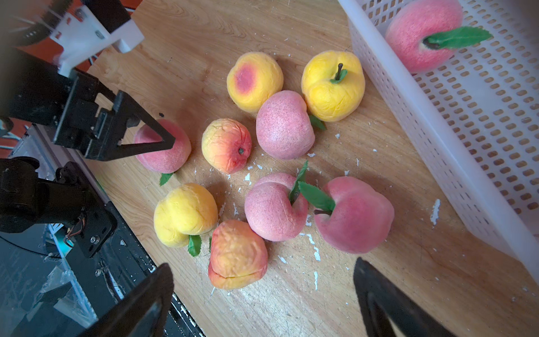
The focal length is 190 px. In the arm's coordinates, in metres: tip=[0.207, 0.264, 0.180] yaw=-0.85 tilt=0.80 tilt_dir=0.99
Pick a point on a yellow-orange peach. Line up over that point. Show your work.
Yellow-orange peach: pixel (238, 256)
Where the gripper would land: (298, 245)
Error right in the image ≈ -0.058 m
Error up in the image ≈ -0.007 m
Image right, in the arm's axes = (cos(yaw), sin(yaw)) = (cos(-0.85), sin(-0.85)) = (0.660, -0.751)
Image up, in the arm's axes = (-sin(yaw), cos(yaw)) = (0.751, 0.660)
Move = error right · image right + error up · image up = -0.058 · (0.660, -0.751) + (-0.007) · (0.751, 0.660) = (-0.044, 0.039) m
New position = tip + move = (0.207, 0.264) + (-0.044, 0.039) = (0.163, 0.303) m
Length of the move = √((-0.044)² + 0.039²) = 0.059 m
Lined up to begin with (within 0.02 m)? 0.059 ≥ 0.02, so no
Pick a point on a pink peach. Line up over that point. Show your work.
Pink peach: pixel (276, 219)
Where the gripper would land: (298, 245)
Error right in the image ≈ -0.015 m
Error up in the image ≈ 0.028 m
Image right, in the arm's axes = (cos(yaw), sin(yaw)) = (cos(-0.85), sin(-0.85)) = (0.660, -0.751)
Image up, in the arm's axes = (-sin(yaw), cos(yaw)) = (0.751, 0.660)
Move = error right · image right + error up · image up = -0.015 · (0.660, -0.751) + 0.028 · (0.751, 0.660) = (0.011, 0.030) m
New position = tip + move = (0.207, 0.264) + (0.011, 0.030) = (0.218, 0.294) m
Length of the move = √(0.011² + 0.030²) = 0.032 m
Lined up to begin with (within 0.02 m)? 0.032 ≥ 0.02, so no
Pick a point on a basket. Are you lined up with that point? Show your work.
Basket: pixel (465, 109)
Where the gripper would land: (298, 245)
Error right in the image ≈ 0.210 m
Error up in the image ≈ 0.151 m
Image right, in the arm's axes = (cos(yaw), sin(yaw)) = (cos(-0.85), sin(-0.85)) = (0.660, -0.751)
Image up, in the arm's axes = (-sin(yaw), cos(yaw)) = (0.751, 0.660)
Move = error right · image right + error up · image up = 0.210 · (0.660, -0.751) + 0.151 · (0.751, 0.660) = (0.252, -0.058) m
New position = tip + move = (0.207, 0.264) + (0.252, -0.058) = (0.459, 0.206) m
Length of the move = √(0.252² + (-0.058)²) = 0.259 m
Lined up (within 0.02 m)? 0.259 ≥ 0.02, so no
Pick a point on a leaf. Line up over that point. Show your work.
Leaf: pixel (461, 38)
Where the gripper would land: (298, 245)
Error right in the image ≈ 0.178 m
Error up in the image ≈ 0.191 m
Image right, in the arm's axes = (cos(yaw), sin(yaw)) = (cos(-0.85), sin(-0.85)) = (0.660, -0.751)
Image up, in the arm's axes = (-sin(yaw), cos(yaw)) = (0.751, 0.660)
Move = error right · image right + error up · image up = 0.178 · (0.660, -0.751) + 0.191 · (0.751, 0.660) = (0.261, -0.008) m
New position = tip + move = (0.207, 0.264) + (0.261, -0.008) = (0.468, 0.256) m
Length of the move = √(0.261² + (-0.008)²) = 0.261 m
Lined up to begin with (within 0.02 m)? 0.261 ≥ 0.02, so no
